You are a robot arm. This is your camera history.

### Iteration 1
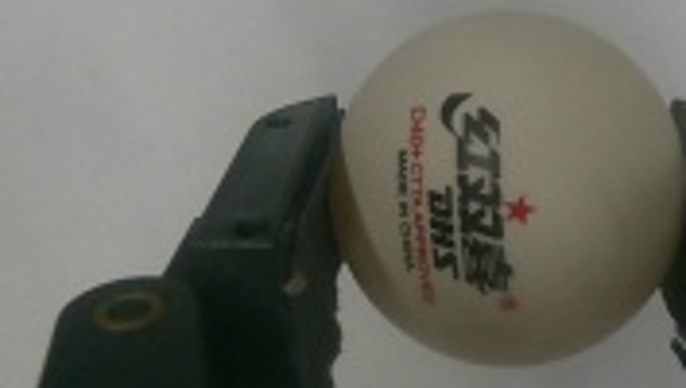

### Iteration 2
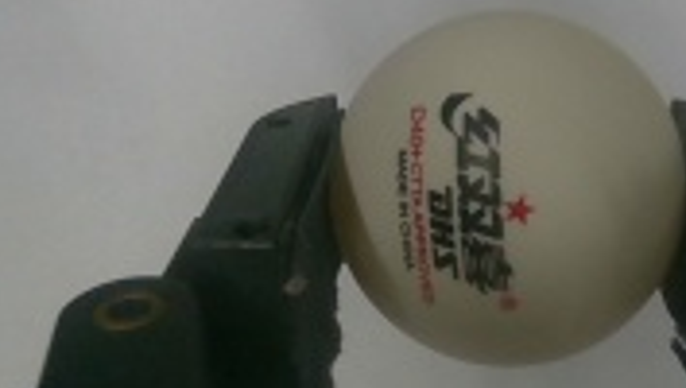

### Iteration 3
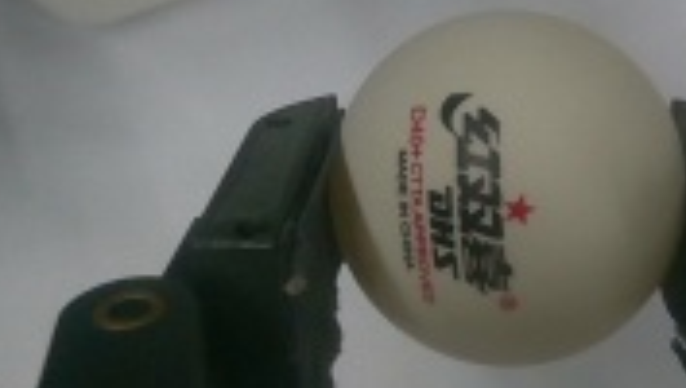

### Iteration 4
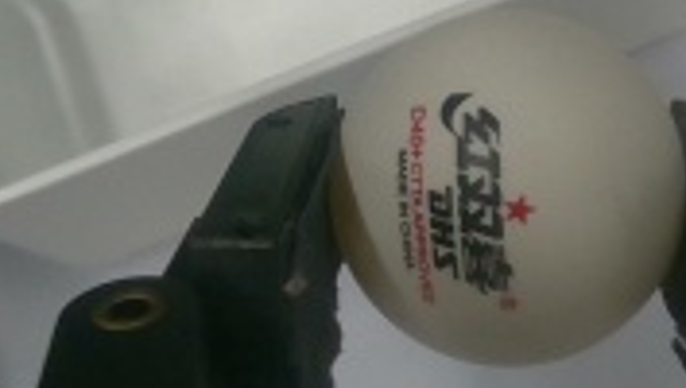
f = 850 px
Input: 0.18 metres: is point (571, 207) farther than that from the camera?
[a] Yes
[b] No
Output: [b] No
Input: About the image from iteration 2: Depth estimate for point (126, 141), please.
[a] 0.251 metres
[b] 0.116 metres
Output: [a] 0.251 metres
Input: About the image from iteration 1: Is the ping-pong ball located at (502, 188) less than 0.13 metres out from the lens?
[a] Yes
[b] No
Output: [a] Yes
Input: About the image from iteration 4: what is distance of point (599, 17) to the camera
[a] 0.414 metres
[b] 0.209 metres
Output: [b] 0.209 metres
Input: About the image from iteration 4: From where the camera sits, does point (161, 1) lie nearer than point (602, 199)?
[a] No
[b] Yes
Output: [a] No
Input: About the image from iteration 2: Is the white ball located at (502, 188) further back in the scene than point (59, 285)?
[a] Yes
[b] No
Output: [b] No
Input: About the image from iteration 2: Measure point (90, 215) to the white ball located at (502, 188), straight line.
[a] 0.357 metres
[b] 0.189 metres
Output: [b] 0.189 metres
